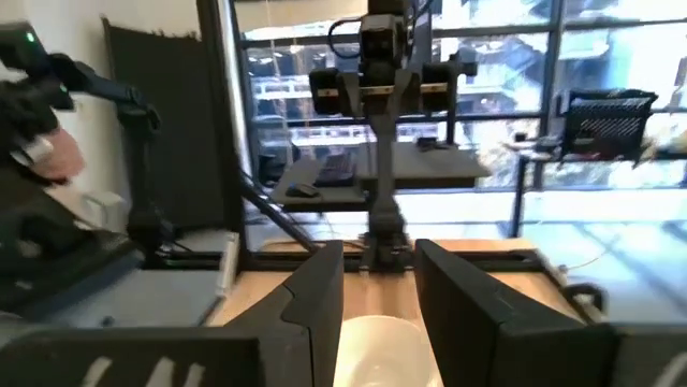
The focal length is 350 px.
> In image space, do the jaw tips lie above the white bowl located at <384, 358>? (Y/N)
Y
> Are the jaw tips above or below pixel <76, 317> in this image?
above
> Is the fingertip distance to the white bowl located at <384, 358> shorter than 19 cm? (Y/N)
N
